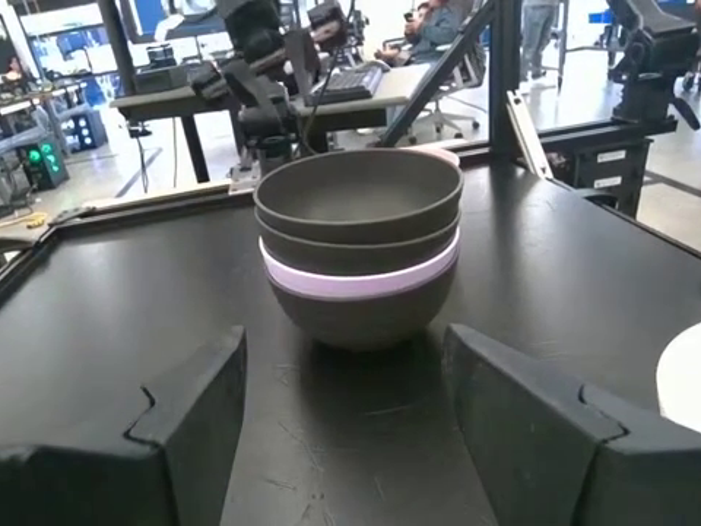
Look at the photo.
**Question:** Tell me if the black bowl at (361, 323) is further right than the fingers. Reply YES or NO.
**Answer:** YES.

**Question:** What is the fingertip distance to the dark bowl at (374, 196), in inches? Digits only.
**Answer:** 12.5

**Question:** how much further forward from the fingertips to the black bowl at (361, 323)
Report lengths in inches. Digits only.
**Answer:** 7.5

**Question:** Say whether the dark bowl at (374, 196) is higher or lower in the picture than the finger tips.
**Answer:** Higher.

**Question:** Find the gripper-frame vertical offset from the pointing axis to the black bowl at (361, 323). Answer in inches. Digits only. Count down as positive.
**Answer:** 3.5

